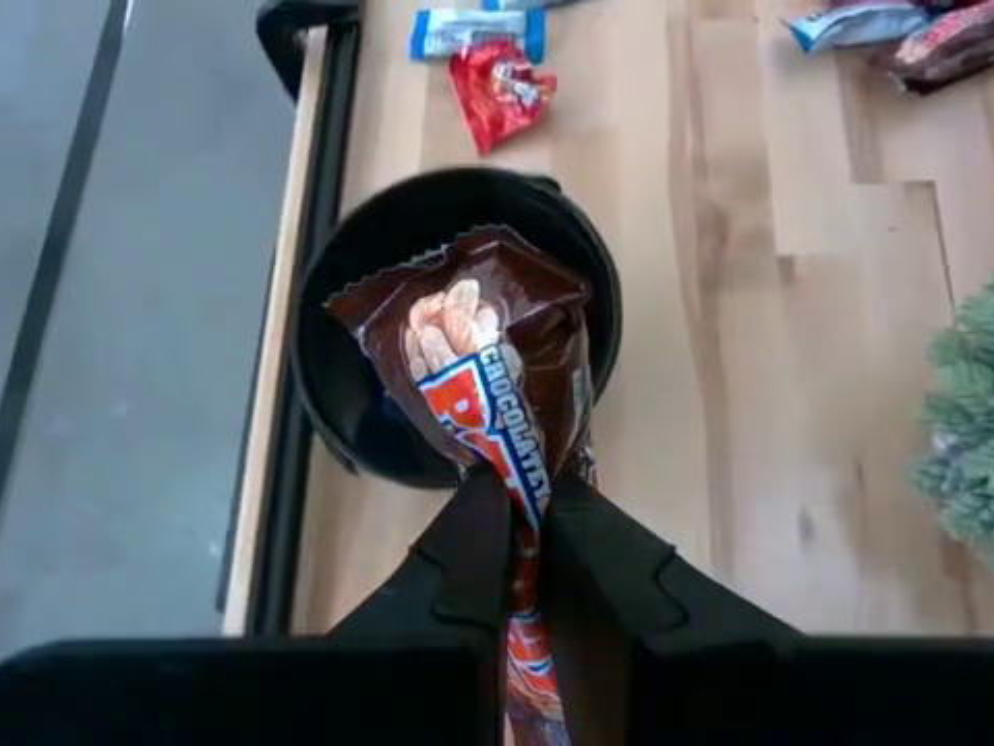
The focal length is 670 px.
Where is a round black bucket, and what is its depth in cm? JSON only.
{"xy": [450, 199], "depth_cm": 32.6}
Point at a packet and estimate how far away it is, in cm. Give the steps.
Pixel: (446, 32)
Opposite edges: (413, 33), (545, 36)
Size in pixels = √((545 − 413)² + (36 − 33)²) = 132 px
Real size ≈ 9.3 cm
Depth = focal length × real size / size in pixels = 670 × 9.3 / 132 = 47.2 cm
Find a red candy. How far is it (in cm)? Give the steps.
Pixel: (502, 90)
Opposite edges: (462, 106), (541, 74)
Size in pixels = √((541 − 462)² + (106 − 74)²) = 85 px
Real size ≈ 5.5 cm
Depth = focal length × real size / size in pixels = 670 × 5.5 / 85 = 43.4 cm
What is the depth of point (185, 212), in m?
1.553
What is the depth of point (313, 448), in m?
0.409
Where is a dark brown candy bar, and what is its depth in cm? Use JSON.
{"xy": [988, 32], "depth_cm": 37.8}
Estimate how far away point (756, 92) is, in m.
0.419
